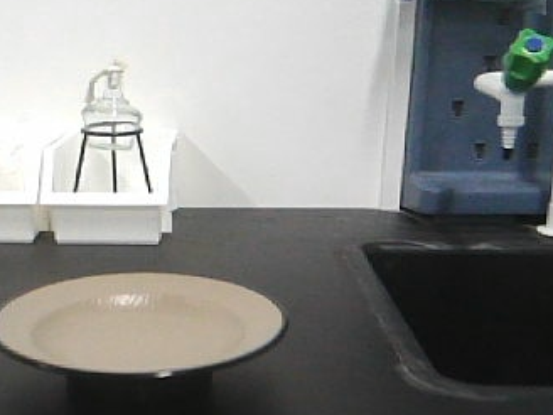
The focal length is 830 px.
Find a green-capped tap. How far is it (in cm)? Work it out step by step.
Pixel: (526, 59)
Edges: (508, 52), (544, 70)
Size in pixels = √((544 - 508)² + (70 - 52)²) = 40 px
True size ≈ 3.7 cm
Depth = focal length × true size / size in pixels = 830 × 3.7 / 40 = 76.8 cm
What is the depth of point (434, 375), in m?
0.638
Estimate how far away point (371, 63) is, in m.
1.128
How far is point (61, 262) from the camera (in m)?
0.944
